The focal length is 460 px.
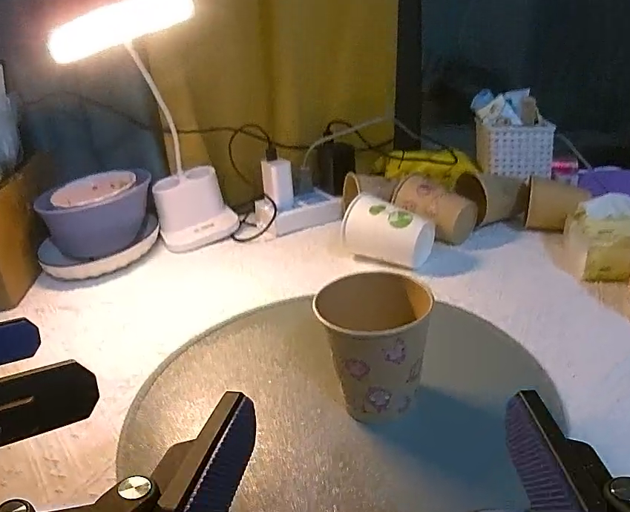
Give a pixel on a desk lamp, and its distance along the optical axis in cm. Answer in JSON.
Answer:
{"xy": [194, 214], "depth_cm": 60.0}

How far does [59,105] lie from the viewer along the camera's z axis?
0.580 metres

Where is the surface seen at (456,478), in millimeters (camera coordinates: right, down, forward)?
(81, 132, 239)

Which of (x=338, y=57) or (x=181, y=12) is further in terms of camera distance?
(x=338, y=57)

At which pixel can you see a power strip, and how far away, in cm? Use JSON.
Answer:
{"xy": [305, 214], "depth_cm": 59.2}

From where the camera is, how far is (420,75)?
2.142 ft

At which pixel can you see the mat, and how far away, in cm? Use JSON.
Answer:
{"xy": [312, 504], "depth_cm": 23.7}

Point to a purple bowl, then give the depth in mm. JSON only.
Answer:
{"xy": [97, 214], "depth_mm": 496}

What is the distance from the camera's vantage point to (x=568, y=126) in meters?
0.830

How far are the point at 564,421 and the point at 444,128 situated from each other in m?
0.595

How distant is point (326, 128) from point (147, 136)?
9.69 inches

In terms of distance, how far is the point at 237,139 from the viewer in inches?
23.71

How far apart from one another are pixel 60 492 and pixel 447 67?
0.773 metres

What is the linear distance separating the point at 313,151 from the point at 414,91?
191mm

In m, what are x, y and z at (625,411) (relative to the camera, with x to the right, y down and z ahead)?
(0.219, 0.111, 0.258)

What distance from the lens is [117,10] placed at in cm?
36.6

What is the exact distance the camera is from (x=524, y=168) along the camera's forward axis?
56.8 centimetres

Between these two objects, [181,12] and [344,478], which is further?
[181,12]

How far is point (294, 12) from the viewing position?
0.523m

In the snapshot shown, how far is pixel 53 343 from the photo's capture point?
40.2cm

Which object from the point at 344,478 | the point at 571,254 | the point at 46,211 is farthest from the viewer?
the point at 46,211

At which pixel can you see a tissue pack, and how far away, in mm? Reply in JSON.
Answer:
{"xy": [609, 244], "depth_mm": 385}
